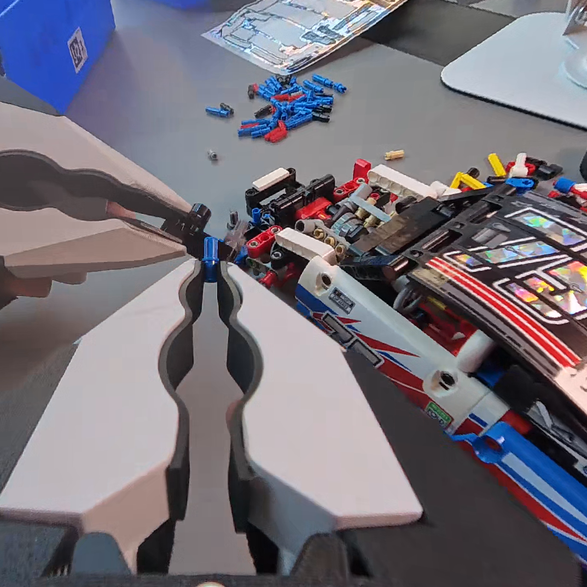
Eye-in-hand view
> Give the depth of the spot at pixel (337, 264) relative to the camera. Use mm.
I'd say 220 millimetres.
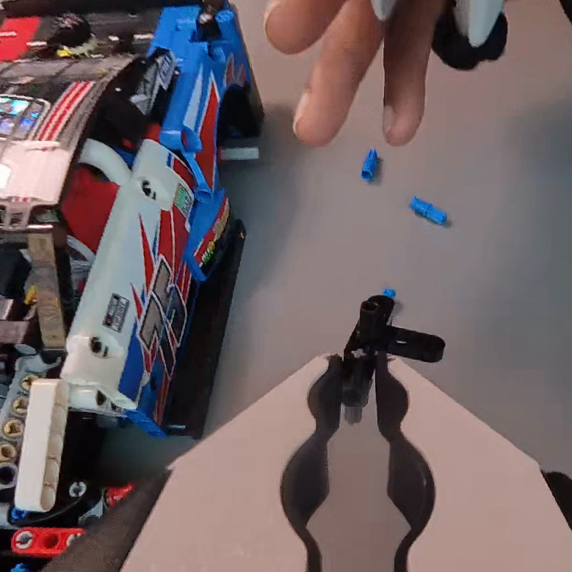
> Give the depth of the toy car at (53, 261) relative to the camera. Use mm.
I'd say 188 millimetres.
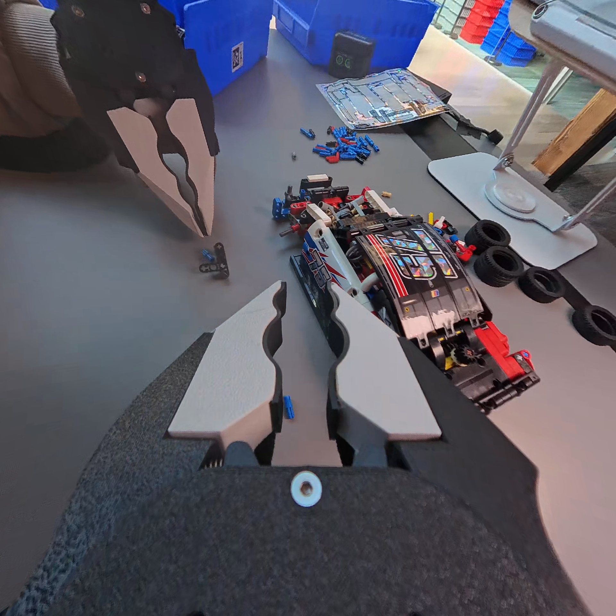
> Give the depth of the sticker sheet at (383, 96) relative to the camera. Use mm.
I'd say 457 millimetres.
